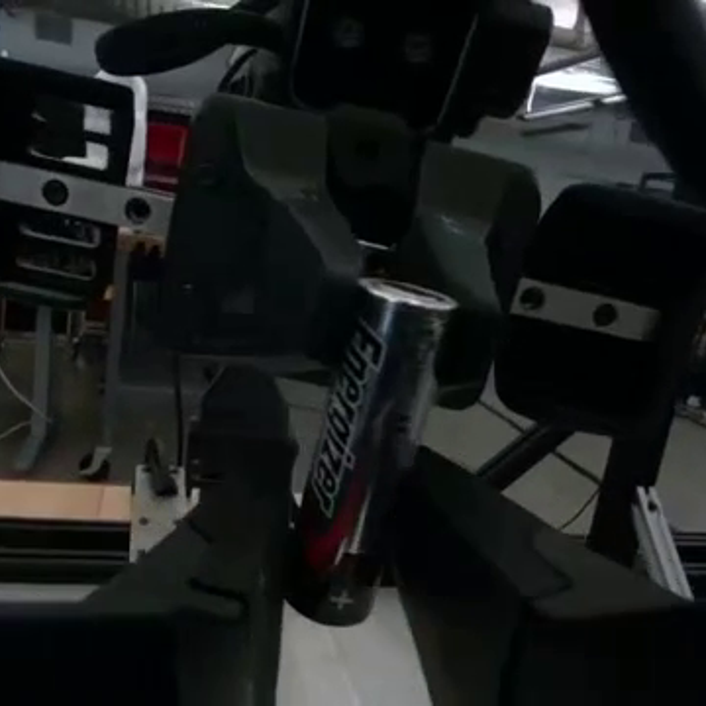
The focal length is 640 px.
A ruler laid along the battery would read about 50 mm.
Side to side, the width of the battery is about 13 mm.
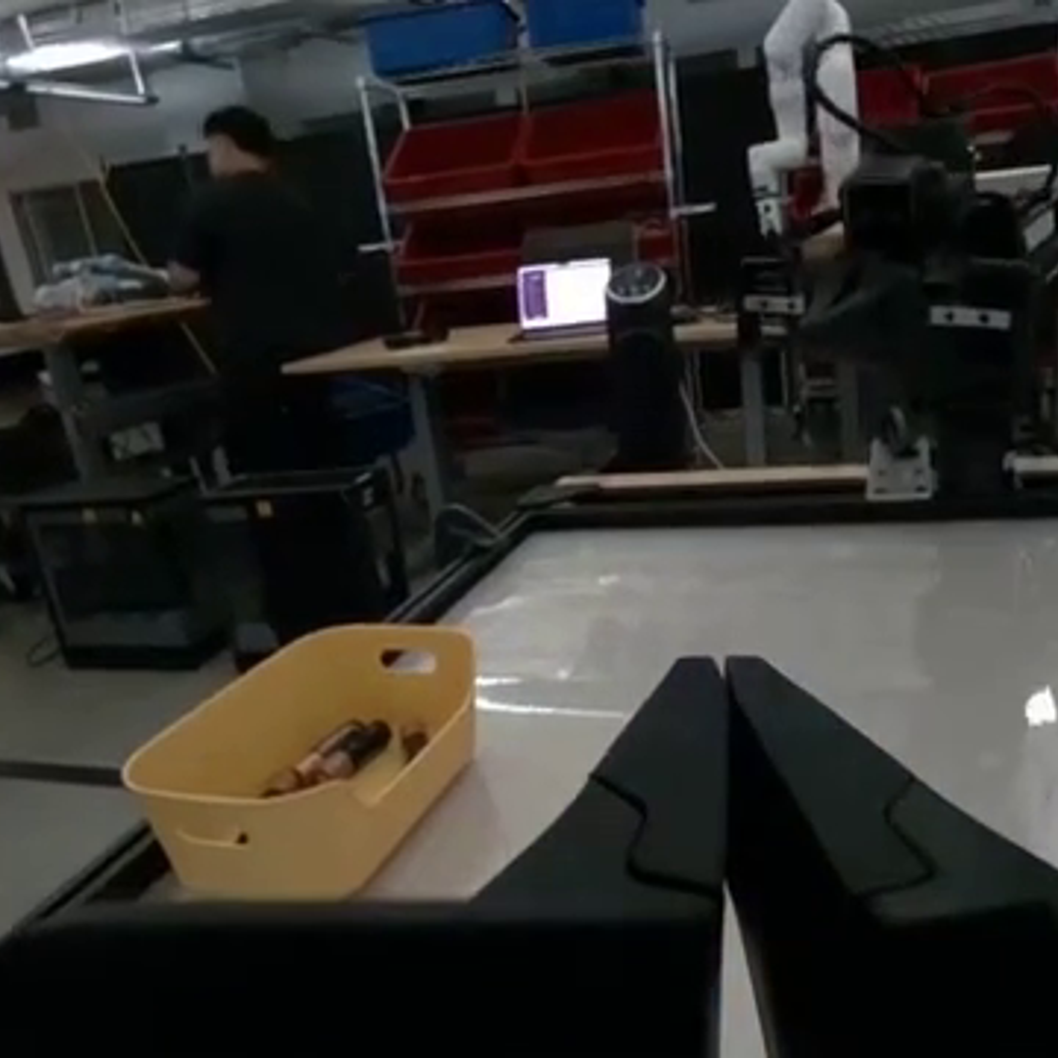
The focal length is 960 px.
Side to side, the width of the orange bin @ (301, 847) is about 155 mm.
